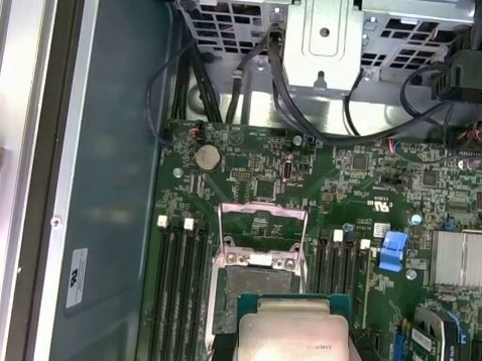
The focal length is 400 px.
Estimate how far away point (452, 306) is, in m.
0.315
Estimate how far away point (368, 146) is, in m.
0.327
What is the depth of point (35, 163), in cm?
17.5
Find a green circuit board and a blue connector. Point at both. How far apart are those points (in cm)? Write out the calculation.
Green circuit board: pixel (365, 190), depth ~ 32.4 cm
Blue connector: pixel (389, 260), depth ~ 31.4 cm
Offset across the image ~ 5.8 cm
Depth offset = 32.4 - 31.4 = 1.0 cm
Distance = sqrt(offset across the image**2 + depth offset**2) = sqrt(5.8**2 + 1.0**2) = 5.9 cm
